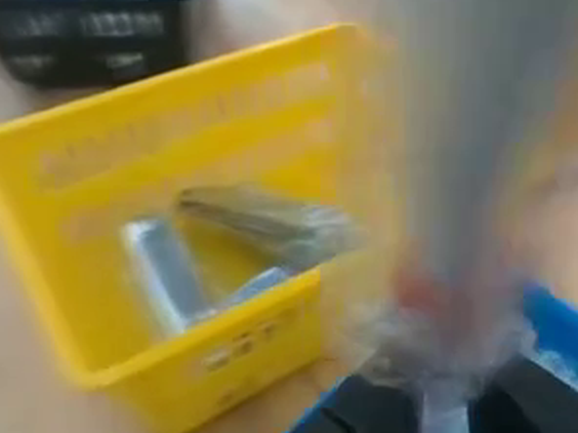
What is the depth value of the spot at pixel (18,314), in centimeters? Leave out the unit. 23.9
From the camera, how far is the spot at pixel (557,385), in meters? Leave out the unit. 0.077
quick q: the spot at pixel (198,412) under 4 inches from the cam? No
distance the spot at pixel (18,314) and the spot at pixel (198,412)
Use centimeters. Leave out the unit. 8.7
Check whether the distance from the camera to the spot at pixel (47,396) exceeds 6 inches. Yes
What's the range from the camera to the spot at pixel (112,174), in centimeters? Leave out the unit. 24.3
